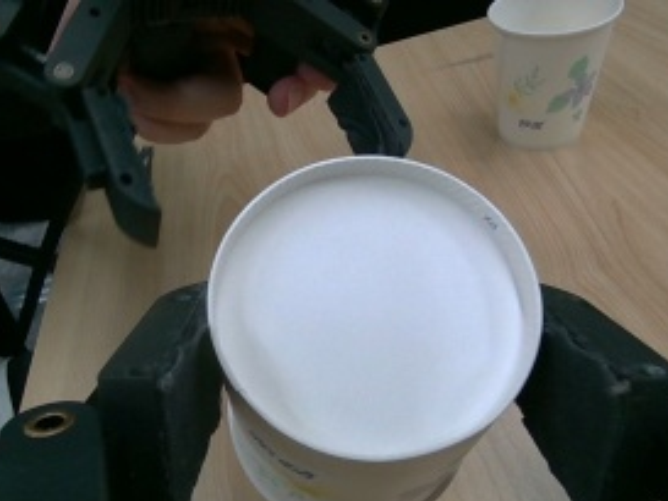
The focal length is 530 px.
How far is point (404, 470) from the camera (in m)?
0.08
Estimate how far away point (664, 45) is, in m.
0.40
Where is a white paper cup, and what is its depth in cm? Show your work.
Position in the image: (375, 304)
Edge pixels: (227, 235), (483, 432)
Size in the image = √((483 - 227)² + (432 - 235)²) = 323 px
Real size ≈ 5.1 cm
Depth = focal length × real size / size in the image = 530 × 5.1 / 323 = 8.4 cm
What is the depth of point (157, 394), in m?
0.07
